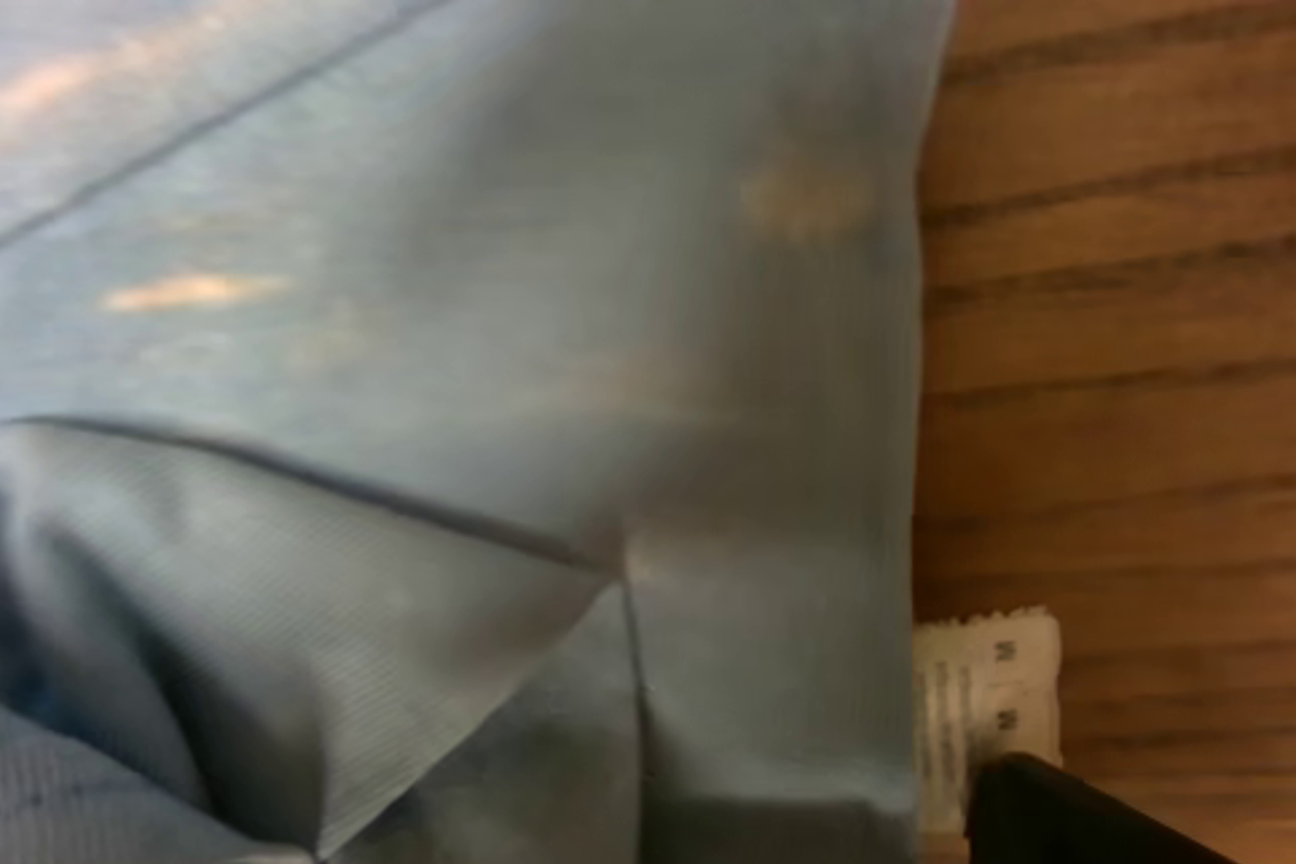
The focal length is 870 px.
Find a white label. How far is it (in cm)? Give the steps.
Location: (986, 704)
Edges: (915, 724), (1057, 720)
Apparent size = √((1057 - 915)² + (724 - 720)²) = 142 px
Actual size ≈ 1.5 cm
Distance = focal length · actual size / apparent size = 870 · 1.5 / 142 = 9.2 cm
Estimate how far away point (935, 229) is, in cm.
8.1
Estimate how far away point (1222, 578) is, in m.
0.09
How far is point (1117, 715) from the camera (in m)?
0.09
